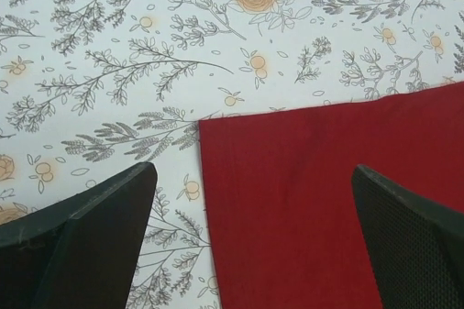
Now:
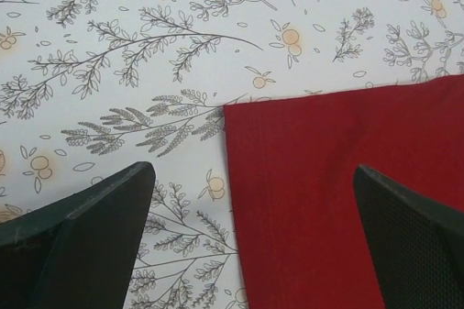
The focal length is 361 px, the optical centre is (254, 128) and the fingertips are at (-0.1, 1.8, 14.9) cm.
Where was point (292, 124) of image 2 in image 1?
[258, 136]
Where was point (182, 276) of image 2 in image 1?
[161, 265]
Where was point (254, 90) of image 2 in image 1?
[226, 107]
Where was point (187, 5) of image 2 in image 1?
[169, 37]
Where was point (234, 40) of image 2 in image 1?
[209, 66]
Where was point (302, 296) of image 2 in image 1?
[266, 284]
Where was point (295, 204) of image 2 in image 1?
[261, 204]
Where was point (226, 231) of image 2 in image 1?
[201, 227]
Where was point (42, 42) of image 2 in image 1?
[47, 68]
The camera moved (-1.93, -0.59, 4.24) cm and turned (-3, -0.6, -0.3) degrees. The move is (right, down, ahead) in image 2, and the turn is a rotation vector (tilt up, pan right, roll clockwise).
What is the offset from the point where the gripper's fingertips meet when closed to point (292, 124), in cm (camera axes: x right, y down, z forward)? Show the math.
Match in image 1: (258, 136)
Lens distortion: small
Without the rotation = (258, 136) rotated by (3, 0.6, 0.3) degrees = (262, 117)
Shift in x = 262 - 292 = -30 px
Pixels from centre = 262 - 254 = 8 px
Depth = (focal length * move right - pixels from centre * move ahead) / shift = (361 * (-1.93) - 8 * 4.24) / (-30) = (-696.73 - 33.92) / (-30) = -730.65 / (-30) = 24.4 cm
Right of the camera = (x - centre x) * depth / focal length = (292 - 254) * 24.4 / 361 = 2.6 cm
Down from the camera = (y - centre y) * depth / focal length = (124 - 128) * 24.4 / 361 = -0.3 cm
Offset = (right, down, depth) - fingertips = (2.6, -0.3, 24.4) - (-0.1, 1.8, 14.9) = (2.7, -2.1, 9.5) cm
Between the fingers? no
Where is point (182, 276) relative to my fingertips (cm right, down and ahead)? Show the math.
Match in image 1: (161, 265)
Lens distortion: small
Without the rotation = (161, 265) rotated by (3, 0.6, 0.3) degrees = (166, 243)
Shift in y = 243 - 276 = -33 px
Pixels from centre = 243 - 128 = 115 px
Depth = (focal length * move down - pixels from centre * move ahead) / shift = (361 * (-0.59) - 115 * 4.24) / (-33) = (-212.99 - 487.6) / (-33) = -700.59 / (-33) = 21.2 cm
Right of the camera = (x - centre x) * depth / focal length = (182 - 254) * 21.2 / 361 = -4.2 cm
Down from the camera = (y - centre y) * depth / focal length = (276 - 128) * 21.2 / 361 = 8.7 cm
Offset = (right, down, depth) - fingertips = (-4.2, 8.7, 21.2) - (-0.1, 1.8, 14.9) = (-4.1, 6.9, 6.3) cm
Between the fingers? no
